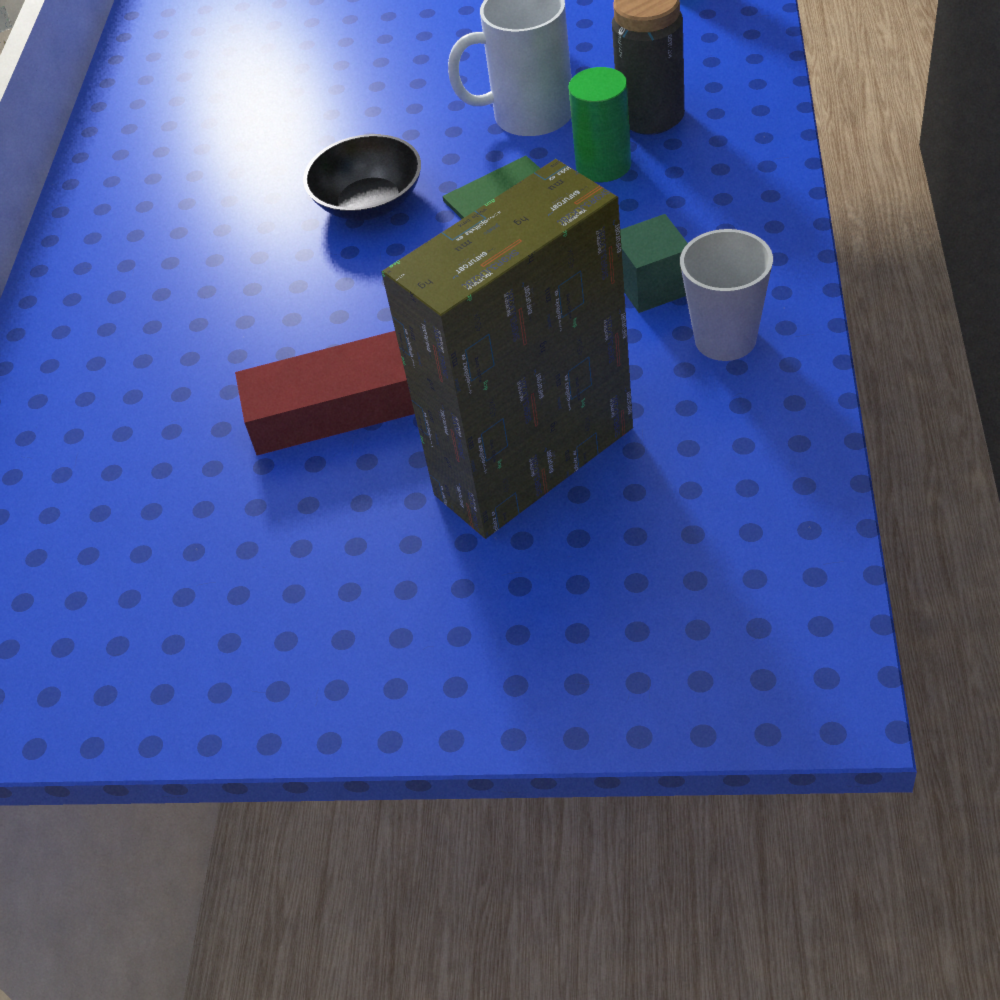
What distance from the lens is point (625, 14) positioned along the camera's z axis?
121.4 centimetres

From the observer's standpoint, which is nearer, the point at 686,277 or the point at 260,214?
the point at 686,277

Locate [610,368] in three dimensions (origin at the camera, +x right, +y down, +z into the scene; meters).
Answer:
(0.078, -0.093, 1.014)

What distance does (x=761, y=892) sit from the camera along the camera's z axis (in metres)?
1.65

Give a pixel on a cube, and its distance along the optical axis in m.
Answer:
[652,263], 1.124 m

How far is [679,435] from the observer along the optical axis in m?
1.07

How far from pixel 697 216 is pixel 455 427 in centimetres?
39.0

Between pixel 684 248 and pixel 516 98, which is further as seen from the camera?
pixel 516 98

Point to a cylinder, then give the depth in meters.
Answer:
(600, 123), 1.218 meters

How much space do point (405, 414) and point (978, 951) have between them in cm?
94.3

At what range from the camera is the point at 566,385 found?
3.246 feet

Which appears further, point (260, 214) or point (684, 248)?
point (260, 214)

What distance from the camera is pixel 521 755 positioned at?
3.004ft

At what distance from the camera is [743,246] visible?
1.09m

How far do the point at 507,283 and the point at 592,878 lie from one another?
99.1 cm

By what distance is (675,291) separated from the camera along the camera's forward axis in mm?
1156

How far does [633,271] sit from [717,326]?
0.09 meters

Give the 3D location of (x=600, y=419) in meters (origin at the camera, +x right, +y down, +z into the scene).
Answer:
(0.073, -0.058, 1.042)

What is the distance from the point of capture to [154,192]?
1332 mm
